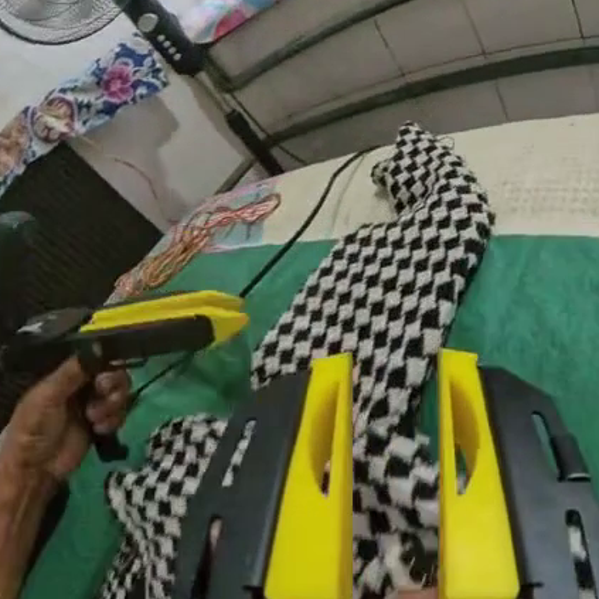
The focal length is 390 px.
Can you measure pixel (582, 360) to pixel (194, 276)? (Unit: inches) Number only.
24.6

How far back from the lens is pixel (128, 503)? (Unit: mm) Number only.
325

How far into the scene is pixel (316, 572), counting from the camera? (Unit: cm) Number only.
5.8

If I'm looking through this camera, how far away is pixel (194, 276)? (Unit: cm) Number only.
70.6

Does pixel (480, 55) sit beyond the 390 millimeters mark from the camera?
Yes.

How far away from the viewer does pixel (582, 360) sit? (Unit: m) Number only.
0.202

